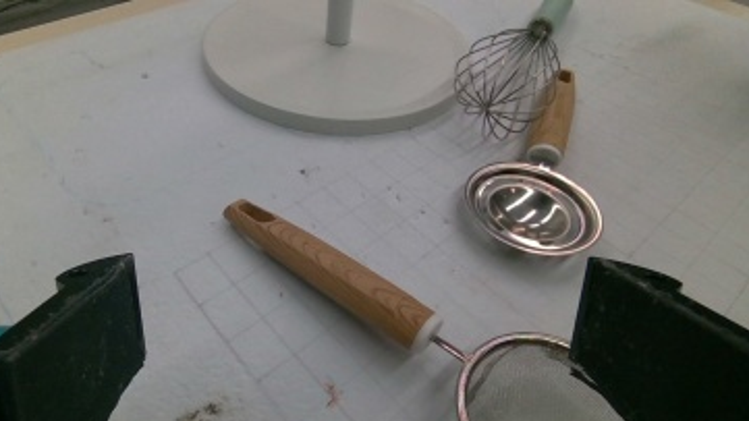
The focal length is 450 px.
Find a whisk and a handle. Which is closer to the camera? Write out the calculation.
Whisk: pixel (507, 67), depth ≈ 36.3 cm
Handle: pixel (380, 303), depth ≈ 19.0 cm
Compare the depths: 19.0 < 36.3
Answer: handle
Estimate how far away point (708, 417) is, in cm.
6.6
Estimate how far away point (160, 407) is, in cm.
18.2
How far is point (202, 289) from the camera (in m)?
0.22
